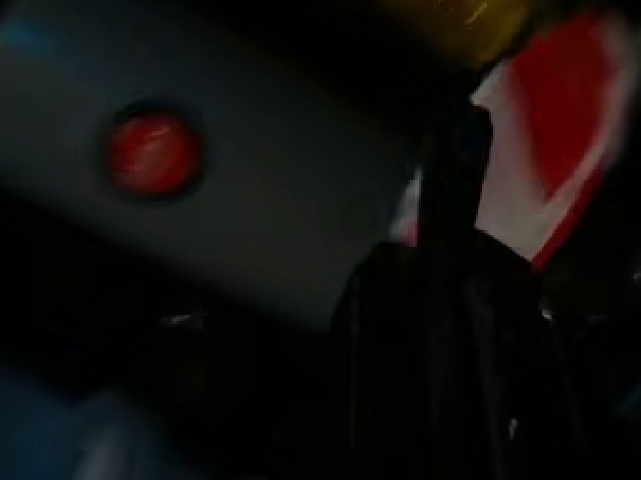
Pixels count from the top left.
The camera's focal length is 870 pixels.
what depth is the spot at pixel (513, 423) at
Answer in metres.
0.076 m

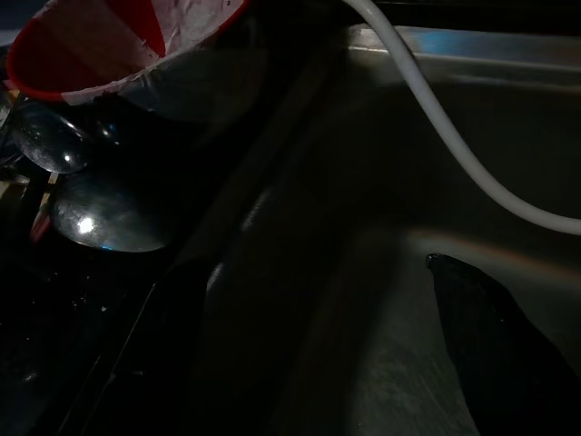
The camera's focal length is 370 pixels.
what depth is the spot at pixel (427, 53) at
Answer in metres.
0.255 m

